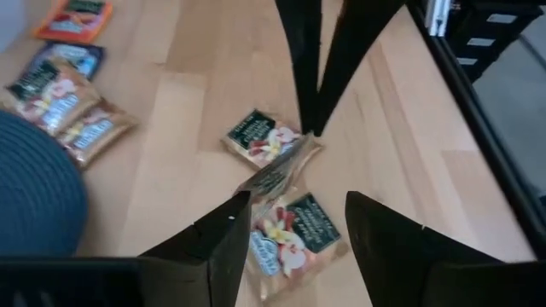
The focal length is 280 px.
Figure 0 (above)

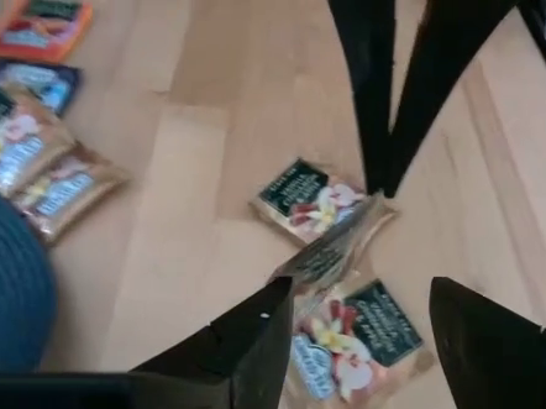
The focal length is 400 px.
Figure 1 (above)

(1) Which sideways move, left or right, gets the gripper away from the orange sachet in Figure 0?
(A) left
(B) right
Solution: B
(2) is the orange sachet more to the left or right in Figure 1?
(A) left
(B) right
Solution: A
